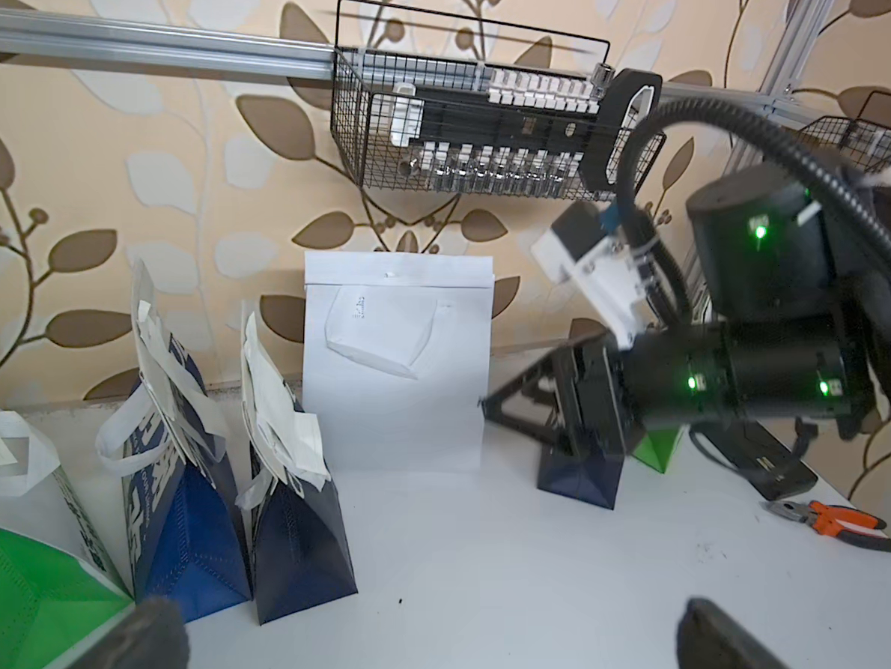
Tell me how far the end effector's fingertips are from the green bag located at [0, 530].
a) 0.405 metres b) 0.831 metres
a)
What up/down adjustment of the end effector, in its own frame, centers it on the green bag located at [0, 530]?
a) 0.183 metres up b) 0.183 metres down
b)
